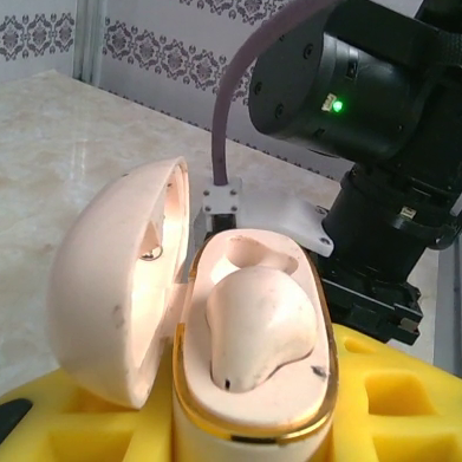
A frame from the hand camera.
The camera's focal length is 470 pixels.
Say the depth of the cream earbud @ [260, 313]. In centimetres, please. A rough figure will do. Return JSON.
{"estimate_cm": 6}
